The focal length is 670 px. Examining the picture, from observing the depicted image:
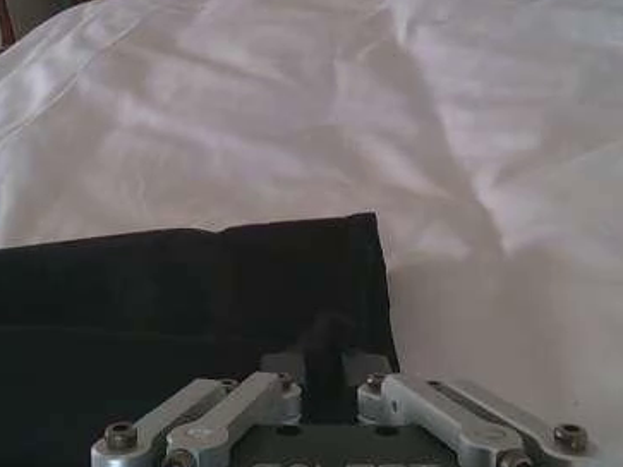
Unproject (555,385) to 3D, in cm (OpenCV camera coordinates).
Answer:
(8.2, 5.1, 23.0)

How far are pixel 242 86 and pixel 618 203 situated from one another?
1.261 feet

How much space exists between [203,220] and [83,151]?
0.200 meters

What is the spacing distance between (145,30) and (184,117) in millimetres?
474

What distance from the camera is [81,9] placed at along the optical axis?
1.482 metres

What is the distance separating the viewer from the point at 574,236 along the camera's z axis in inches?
11.83

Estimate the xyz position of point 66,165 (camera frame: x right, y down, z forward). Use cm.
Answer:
(-20.2, -5.6, 54.6)

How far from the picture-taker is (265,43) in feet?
2.411

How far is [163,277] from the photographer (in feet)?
1.024

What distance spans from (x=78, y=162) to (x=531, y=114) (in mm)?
352

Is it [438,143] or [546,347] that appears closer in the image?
[546,347]

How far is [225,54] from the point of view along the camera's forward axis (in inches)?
29.02

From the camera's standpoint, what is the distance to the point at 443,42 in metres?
0.597

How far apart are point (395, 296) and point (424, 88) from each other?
0.857 ft

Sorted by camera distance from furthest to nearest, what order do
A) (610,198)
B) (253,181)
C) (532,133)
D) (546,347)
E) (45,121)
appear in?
(45,121)
(253,181)
(532,133)
(610,198)
(546,347)

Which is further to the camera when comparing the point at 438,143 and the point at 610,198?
the point at 438,143

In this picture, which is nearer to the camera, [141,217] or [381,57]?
[141,217]

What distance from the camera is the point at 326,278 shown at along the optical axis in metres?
0.299

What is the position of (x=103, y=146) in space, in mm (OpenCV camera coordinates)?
(-178, -74, 567)

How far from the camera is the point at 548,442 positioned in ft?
0.425

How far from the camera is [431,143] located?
444 millimetres

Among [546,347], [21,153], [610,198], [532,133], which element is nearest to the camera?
[546,347]

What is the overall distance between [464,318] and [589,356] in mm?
56
